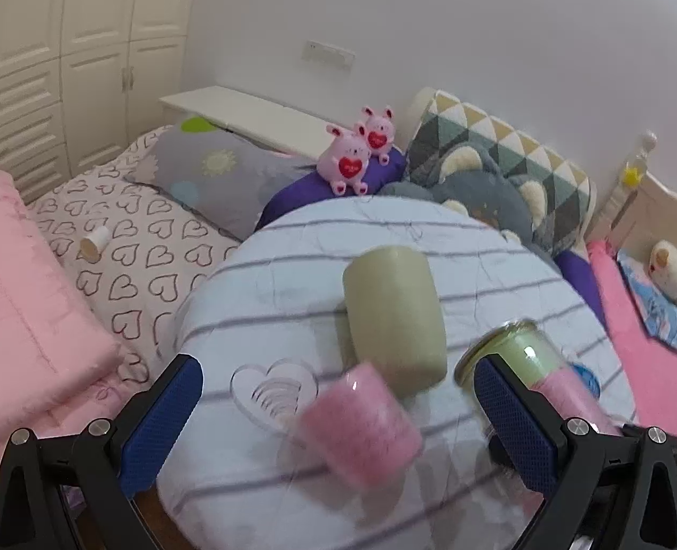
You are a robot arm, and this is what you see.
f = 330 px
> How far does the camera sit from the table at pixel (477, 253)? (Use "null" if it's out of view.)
Roughly 17.1 in.
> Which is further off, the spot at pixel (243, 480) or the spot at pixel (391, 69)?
The spot at pixel (391, 69) is further.
